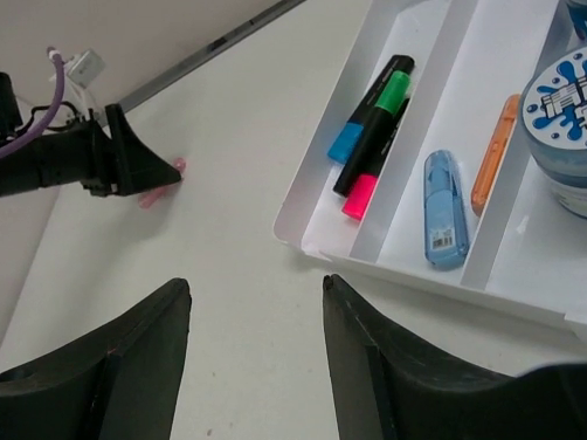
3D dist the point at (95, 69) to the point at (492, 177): 41.4 cm.
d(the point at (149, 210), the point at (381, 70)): 33.9 cm.
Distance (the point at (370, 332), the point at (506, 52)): 31.8 cm.
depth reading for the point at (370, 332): 9.5 cm.
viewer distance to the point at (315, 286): 36.6 cm.
